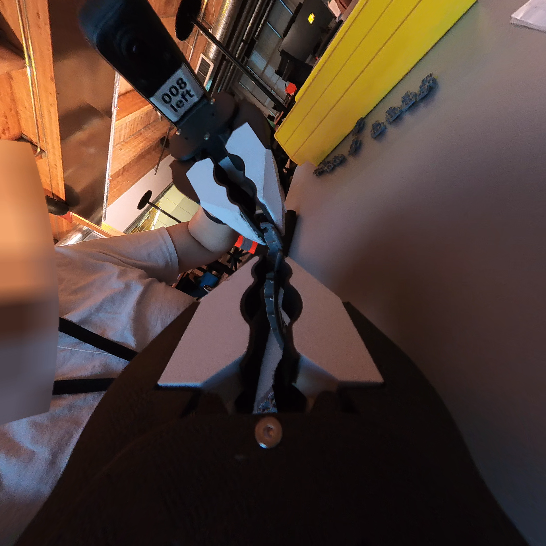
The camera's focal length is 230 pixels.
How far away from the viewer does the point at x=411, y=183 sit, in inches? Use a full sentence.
Seen from the camera, the point at x=411, y=183 lies at a depth of 7.6 in.
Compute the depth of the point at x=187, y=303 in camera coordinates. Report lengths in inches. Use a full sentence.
The point at x=187, y=303 is at a depth of 16.2 in.
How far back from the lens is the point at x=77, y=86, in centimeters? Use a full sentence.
The point at x=77, y=86 appears at a camera distance of 278.5 cm.
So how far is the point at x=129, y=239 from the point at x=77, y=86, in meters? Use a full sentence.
Measured in 3D, the distance from the point at x=129, y=239 to the point at x=77, y=86 is 3.856 m.
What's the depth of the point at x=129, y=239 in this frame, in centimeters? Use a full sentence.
Relative to the camera, the point at x=129, y=239 sits at a depth of 42.9 cm.
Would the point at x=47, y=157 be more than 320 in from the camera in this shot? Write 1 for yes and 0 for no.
0
